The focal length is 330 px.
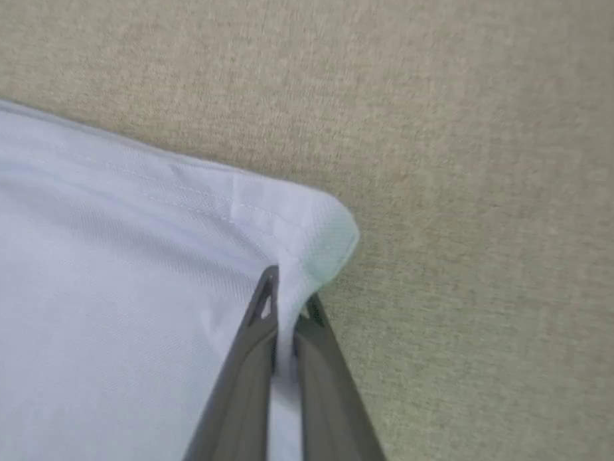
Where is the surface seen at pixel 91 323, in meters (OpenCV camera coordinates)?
(-0.089, 0.039, 0.129)

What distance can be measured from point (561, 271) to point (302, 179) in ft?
0.338

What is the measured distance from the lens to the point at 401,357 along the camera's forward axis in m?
0.128

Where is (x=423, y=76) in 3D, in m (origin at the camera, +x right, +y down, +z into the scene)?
(0.046, -0.062, 0.133)

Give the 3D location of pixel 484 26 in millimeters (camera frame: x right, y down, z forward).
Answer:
(71, -82, 133)

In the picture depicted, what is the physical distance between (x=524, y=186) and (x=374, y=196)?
0.183 ft

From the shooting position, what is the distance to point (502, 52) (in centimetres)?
13.2

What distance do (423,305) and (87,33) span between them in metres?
0.194

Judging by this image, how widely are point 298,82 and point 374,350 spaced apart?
0.113 m

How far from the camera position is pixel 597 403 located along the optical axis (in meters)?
0.122

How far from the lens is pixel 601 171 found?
0.126 metres

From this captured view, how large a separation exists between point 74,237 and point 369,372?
0.135 meters

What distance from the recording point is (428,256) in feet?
0.423

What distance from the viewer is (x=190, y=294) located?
0.407ft

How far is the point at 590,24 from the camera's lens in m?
0.131

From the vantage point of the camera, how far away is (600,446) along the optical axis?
121 mm

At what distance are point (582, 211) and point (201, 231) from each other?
5.63 inches

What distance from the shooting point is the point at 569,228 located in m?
0.126
